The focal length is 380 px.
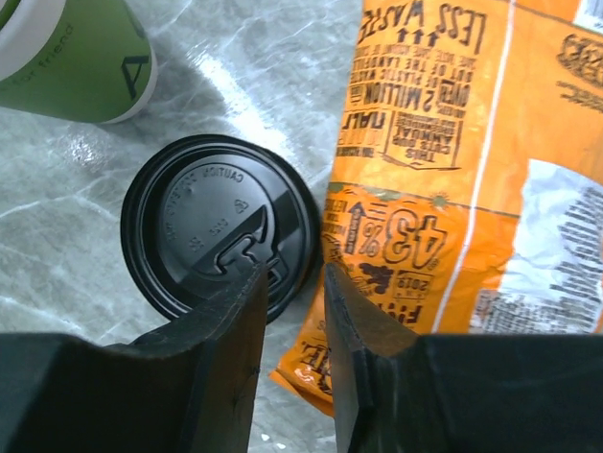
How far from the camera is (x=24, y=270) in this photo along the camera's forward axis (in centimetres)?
22.2

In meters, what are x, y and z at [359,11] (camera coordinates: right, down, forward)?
(0.032, -0.121, 0.210)

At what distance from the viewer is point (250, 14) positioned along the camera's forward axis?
21.2 cm

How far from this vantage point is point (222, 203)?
0.18 metres

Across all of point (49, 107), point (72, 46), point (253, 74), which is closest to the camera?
point (72, 46)

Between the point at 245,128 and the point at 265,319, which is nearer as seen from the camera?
the point at 265,319

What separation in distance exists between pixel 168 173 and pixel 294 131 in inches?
2.91

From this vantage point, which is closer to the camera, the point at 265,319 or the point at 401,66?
the point at 265,319

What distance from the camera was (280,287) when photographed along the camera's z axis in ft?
0.59

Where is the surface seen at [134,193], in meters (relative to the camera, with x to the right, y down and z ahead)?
(-0.079, -0.016, 0.180)

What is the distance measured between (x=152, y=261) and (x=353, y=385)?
0.15 m

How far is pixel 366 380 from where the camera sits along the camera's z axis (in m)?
0.05

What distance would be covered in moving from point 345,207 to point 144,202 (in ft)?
0.32

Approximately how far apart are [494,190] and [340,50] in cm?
11.4

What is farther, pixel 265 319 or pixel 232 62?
pixel 232 62

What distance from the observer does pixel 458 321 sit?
182 millimetres

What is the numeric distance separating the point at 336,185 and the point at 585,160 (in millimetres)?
118

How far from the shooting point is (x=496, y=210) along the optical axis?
0.17 meters

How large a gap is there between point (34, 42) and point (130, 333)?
160mm

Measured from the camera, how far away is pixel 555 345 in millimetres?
33

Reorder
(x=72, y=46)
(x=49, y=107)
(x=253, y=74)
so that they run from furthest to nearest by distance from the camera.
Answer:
(x=253, y=74) > (x=49, y=107) > (x=72, y=46)

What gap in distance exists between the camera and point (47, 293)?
22.2 cm

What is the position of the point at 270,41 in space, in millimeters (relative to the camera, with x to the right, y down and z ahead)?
(-17, -105, 212)
